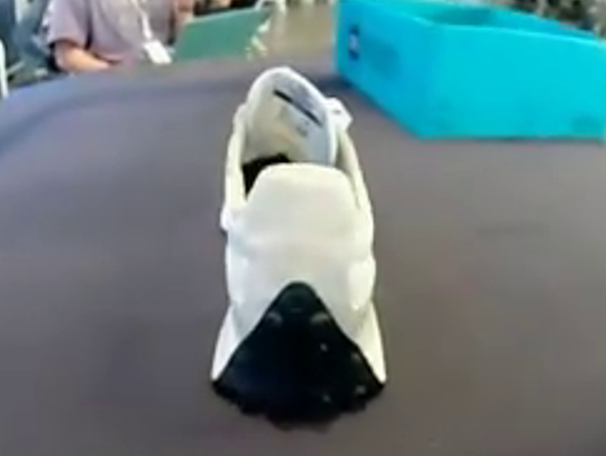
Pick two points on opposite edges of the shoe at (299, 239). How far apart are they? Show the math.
Actual size ≈ 18.8 cm
Endpoints: (299, 73), (299, 422)
Size in pixels = 422 - 73 = 349 px
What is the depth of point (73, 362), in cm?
28.2
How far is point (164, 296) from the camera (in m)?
0.337
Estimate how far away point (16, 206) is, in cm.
43.9
